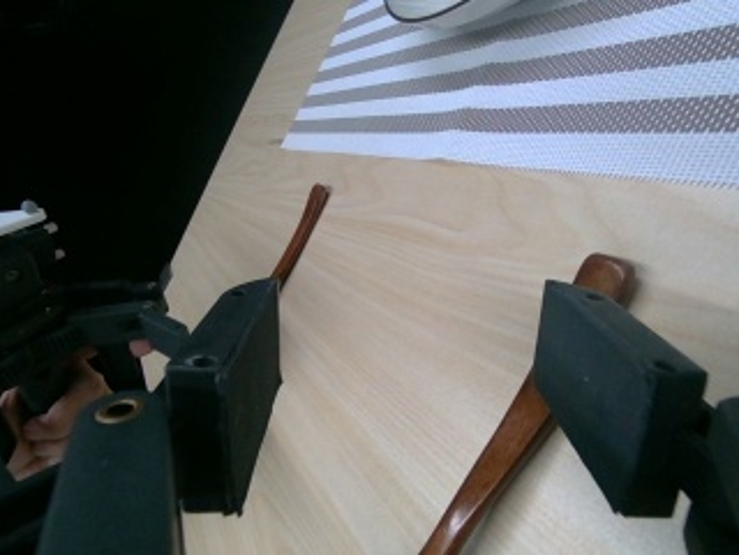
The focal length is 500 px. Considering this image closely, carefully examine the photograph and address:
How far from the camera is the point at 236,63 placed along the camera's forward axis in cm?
112.1

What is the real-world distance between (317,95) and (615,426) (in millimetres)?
373

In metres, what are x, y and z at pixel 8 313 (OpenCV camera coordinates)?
(-0.192, 0.019, 0.262)

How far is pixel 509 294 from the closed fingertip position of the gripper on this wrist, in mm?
73

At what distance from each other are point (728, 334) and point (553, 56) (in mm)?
130

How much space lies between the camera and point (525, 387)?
14.8 centimetres

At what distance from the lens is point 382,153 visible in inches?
11.09

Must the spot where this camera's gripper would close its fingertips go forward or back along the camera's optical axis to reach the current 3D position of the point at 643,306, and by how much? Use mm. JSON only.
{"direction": "forward", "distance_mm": 23}

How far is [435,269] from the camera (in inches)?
8.22

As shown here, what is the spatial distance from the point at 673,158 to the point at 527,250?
0.051 meters

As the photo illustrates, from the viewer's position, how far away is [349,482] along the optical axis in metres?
0.203

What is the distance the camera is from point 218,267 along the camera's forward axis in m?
0.442

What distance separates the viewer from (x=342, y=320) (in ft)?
0.821

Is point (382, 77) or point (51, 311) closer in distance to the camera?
point (51, 311)

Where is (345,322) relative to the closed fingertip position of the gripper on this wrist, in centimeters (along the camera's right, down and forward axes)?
(-1.9, 1.6, 13.6)

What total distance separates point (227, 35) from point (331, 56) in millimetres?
826

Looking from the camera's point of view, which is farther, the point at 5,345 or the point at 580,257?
the point at 5,345

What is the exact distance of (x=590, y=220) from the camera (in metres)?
0.159

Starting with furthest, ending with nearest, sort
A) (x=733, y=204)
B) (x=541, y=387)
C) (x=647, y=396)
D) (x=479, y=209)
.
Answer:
(x=479, y=209)
(x=733, y=204)
(x=541, y=387)
(x=647, y=396)

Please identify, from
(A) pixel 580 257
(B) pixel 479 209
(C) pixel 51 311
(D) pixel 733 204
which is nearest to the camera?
(D) pixel 733 204

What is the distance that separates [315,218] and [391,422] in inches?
6.18

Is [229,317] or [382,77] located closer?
[229,317]

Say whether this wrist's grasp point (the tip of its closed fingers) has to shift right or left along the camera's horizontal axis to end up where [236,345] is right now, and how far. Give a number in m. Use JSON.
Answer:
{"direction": "left", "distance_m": 0.027}

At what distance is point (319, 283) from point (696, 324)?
0.632 feet

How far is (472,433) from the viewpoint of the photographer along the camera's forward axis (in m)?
0.164

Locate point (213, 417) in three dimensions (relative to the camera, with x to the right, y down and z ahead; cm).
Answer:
(-2.1, 1.9, 6.8)

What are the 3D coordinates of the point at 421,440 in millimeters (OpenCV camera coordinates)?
(19, 58, 181)
